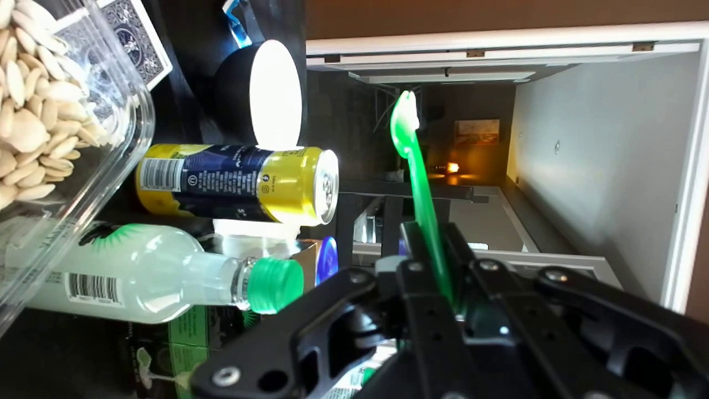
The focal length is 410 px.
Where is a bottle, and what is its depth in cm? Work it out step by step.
Location: (139, 272)
Edges: (162, 321), (174, 228)
Size in pixels = sqrt((174 - 162)^2 + (321 - 228)^2) = 94 px
Actual size ≈ 4.5 cm
Depth = focal length * actual size / size in pixels = 410 * 4.5 / 94 = 19.6 cm
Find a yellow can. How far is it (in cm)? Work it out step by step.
Location: (220, 182)
Edges: (135, 182), (337, 186)
Size in pixels = sqrt((337 - 135)^2 + (186 - 182)^2) = 202 px
Actual size ≈ 14.8 cm
Depth = focal length * actual size / size in pixels = 410 * 14.8 / 202 = 30.0 cm
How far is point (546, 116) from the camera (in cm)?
489.0
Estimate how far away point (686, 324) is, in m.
0.099
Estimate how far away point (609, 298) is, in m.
0.109
